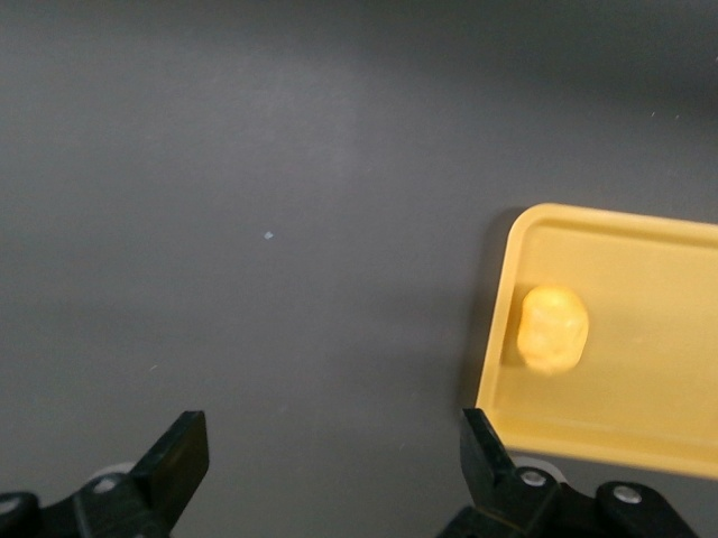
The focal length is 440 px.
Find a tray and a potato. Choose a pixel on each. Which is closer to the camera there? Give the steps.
Tray: at (651, 370), depth ≈ 47.5 cm
Potato: at (554, 330), depth ≈ 42.0 cm
Depths: 42.0 < 47.5
Closer: potato
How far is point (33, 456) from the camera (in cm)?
55.0
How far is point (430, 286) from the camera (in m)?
0.477
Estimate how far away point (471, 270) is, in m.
0.471
